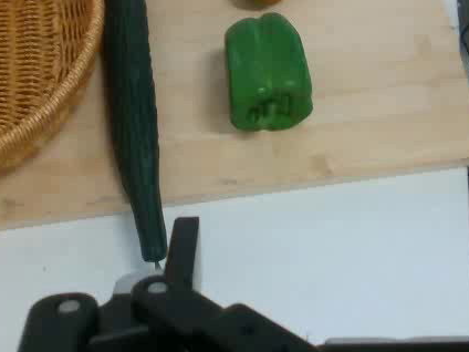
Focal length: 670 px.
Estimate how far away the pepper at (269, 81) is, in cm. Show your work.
Real size ≈ 8.7 cm
Opposite edges: (264, 14), (273, 130)
Apparent size = √((273 − 264)² + (130 − 14)²) = 116 px
Distance = focal length × real size / apparent size = 670 × 8.7 / 116 = 50.2 cm
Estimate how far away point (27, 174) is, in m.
0.494
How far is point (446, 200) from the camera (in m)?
0.496
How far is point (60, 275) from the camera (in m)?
0.466
